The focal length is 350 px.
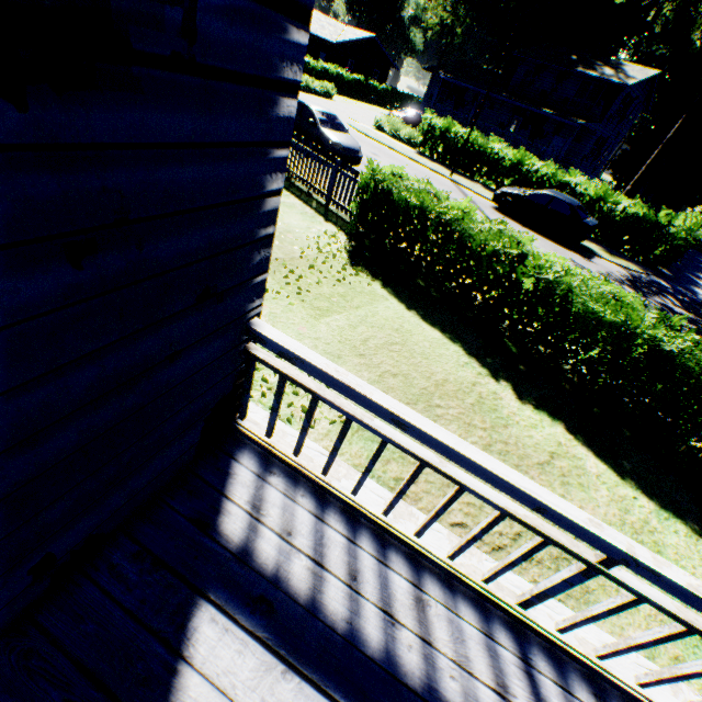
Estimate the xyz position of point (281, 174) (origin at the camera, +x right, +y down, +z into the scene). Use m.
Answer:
(-0.35, -0.88, 1.75)

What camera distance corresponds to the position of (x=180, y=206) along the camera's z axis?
1.31 meters

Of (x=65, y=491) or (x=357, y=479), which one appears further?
(x=357, y=479)

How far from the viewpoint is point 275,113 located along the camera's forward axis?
150cm

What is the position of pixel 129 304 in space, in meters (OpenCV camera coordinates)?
(-0.84, -0.18, 1.33)

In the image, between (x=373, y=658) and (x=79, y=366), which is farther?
(x=373, y=658)

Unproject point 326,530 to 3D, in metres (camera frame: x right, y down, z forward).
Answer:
(-0.17, 1.26, 2.46)

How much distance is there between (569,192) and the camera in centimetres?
1994

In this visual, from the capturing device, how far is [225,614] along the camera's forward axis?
1955mm

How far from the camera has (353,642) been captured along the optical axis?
6.67 feet

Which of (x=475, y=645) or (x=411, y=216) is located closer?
(x=475, y=645)

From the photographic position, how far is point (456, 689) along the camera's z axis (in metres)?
2.01

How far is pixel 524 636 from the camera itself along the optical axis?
233cm

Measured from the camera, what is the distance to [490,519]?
82.0 inches

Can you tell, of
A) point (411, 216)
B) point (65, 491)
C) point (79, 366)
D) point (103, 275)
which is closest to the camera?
point (103, 275)

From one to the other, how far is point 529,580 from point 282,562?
9.35 feet

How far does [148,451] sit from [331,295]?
508 cm

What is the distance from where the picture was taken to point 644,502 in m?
4.98

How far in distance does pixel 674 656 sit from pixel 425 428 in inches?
161

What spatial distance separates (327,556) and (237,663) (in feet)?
2.35

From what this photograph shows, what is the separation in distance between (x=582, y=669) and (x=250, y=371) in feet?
9.63

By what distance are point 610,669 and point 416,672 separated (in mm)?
1284

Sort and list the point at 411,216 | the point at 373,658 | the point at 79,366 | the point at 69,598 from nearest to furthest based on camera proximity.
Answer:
the point at 79,366 < the point at 69,598 < the point at 373,658 < the point at 411,216
